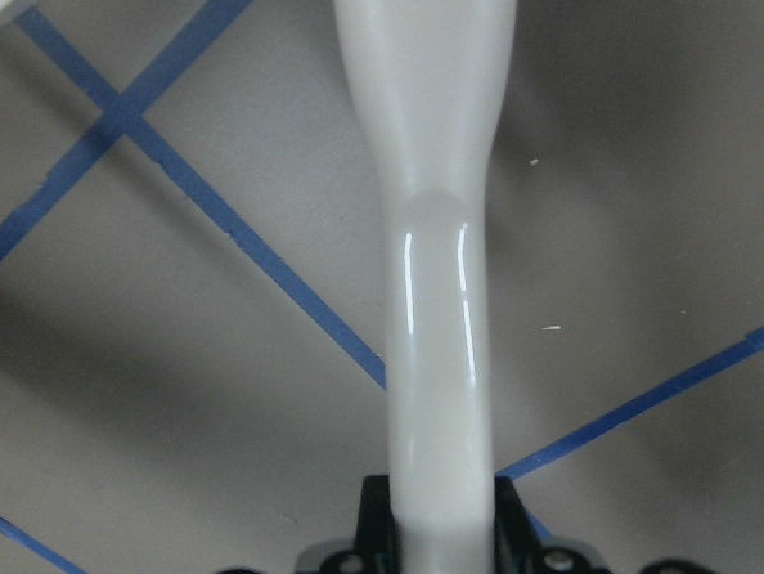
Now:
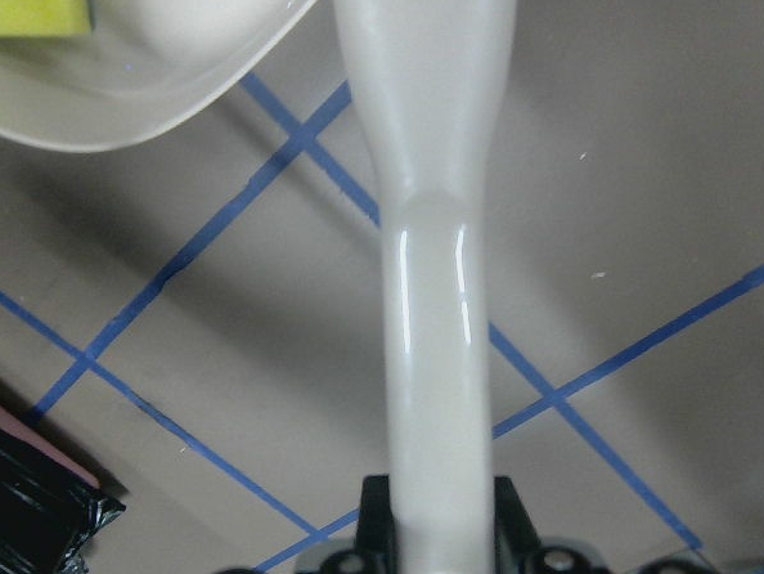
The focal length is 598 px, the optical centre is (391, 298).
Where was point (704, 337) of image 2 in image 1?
[689, 410]
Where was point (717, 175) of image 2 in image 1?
[722, 194]
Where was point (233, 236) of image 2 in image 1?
[34, 255]
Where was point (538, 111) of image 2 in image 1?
hidden
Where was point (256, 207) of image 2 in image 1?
[63, 215]
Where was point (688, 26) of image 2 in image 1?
out of view
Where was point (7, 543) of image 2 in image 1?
out of view
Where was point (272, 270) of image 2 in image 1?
[95, 305]
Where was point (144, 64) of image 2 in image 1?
out of view
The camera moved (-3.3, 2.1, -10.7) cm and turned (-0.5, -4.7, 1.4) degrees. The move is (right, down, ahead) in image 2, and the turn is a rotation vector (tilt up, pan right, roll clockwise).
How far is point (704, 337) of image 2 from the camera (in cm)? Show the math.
Match in image 1: (689, 410)
Lens distortion: small
Without the rotation = (689, 410) rotated by (0.5, 4.7, -1.4) degrees = (755, 401)
Shift in y = 401 - 337 = 64 px
Pixels from centre = 401 - 298 = 103 px
Depth = (focal length * move down - pixels from centre * move ahead) / shift = (598 * 2.1 - 103 * (-10.7)) / 64 = (1255.8 - (-1102.1)) / 64 = 2357.9 / 64 = 36.8 cm
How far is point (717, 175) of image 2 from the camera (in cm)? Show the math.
Match in image 1: (722, 194)
Lens distortion: small
Without the rotation = (722, 194) rotated by (0.5, 4.7, -1.4) degrees = (787, 174)
Shift in x = 787 - 717 = 70 px
Pixels from centre = 787 - 391 = 396 px
Depth = (focal length * move right - pixels from centre * move ahead) / shift = (598 * (-3.3) - 396 * (-10.7)) / 70 = (-1973.4 - (-4237.2)) / 70 = 2263.8 / 70 = 32.3 cm
